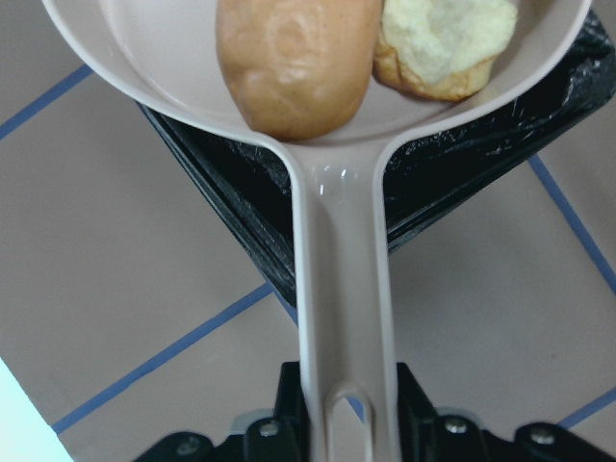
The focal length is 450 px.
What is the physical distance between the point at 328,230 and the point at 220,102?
8.7 cm

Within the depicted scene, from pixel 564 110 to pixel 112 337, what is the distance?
0.375 metres

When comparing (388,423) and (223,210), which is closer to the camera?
(388,423)

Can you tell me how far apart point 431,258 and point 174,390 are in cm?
24.5

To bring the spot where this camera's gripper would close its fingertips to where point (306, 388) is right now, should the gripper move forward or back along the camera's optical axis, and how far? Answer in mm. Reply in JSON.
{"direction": "back", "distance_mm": 27}

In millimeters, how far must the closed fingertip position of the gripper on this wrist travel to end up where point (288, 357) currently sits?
227

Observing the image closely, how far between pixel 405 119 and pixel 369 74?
2.6 centimetres

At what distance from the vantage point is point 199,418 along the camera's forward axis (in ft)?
1.258

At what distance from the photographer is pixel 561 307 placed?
0.370 m

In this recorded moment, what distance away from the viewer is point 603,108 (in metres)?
0.361

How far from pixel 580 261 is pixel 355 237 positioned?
1.015 feet

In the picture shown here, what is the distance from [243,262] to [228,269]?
1.4 cm

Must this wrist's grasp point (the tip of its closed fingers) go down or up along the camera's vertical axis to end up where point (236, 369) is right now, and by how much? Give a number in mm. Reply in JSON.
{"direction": "down", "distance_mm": 59}

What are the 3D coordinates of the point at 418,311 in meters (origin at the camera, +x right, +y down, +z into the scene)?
(0.090, 0.066, 0.373)

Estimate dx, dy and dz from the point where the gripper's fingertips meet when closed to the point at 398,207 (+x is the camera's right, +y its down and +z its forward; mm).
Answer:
(38, -72, 94)

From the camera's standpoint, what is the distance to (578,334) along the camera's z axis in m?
0.371

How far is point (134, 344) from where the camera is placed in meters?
0.382

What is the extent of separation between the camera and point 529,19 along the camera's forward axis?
18.0 centimetres

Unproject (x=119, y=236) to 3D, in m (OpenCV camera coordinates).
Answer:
(-0.162, 0.003, 0.379)

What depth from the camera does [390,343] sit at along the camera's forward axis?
0.438ft

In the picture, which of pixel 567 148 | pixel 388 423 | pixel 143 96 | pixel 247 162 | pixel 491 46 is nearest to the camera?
pixel 388 423

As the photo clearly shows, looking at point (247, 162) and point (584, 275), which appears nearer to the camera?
point (247, 162)

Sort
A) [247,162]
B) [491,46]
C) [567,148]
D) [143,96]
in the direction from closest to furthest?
[143,96] → [491,46] → [247,162] → [567,148]

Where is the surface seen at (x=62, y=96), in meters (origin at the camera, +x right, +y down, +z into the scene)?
(-0.209, -0.114, 0.374)

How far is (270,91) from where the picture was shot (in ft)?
0.572

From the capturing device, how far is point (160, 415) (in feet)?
1.260

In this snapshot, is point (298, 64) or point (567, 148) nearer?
point (298, 64)
